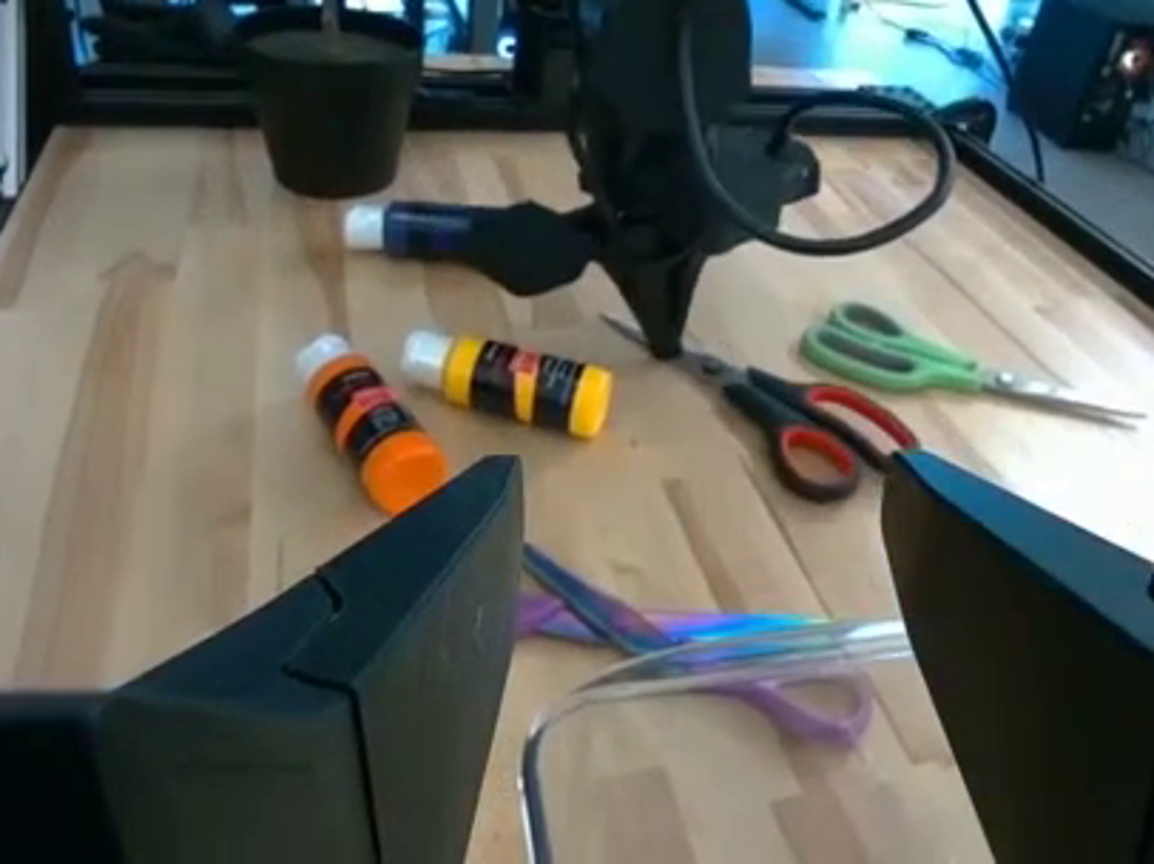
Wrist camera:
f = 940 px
<question>Does nudging the yellow paint bottle seen at (544, 390) on its left side, as the camera sees it, move it farther or closer, relative to the green-handled scissors seen at (859, 342)?</question>
<answer>Closer.</answer>
<question>Packing a shelf left to right in the order shown in the photo, does the green-handled scissors seen at (859, 342) go in after or before the purple scissors seen at (606, 623)?</question>
<answer>After.</answer>
<question>If fog creeps into the image from the top edge, which of the purple scissors seen at (606, 623) or the green-handled scissors seen at (859, 342) is swallowed first?</question>
<answer>The green-handled scissors.</answer>
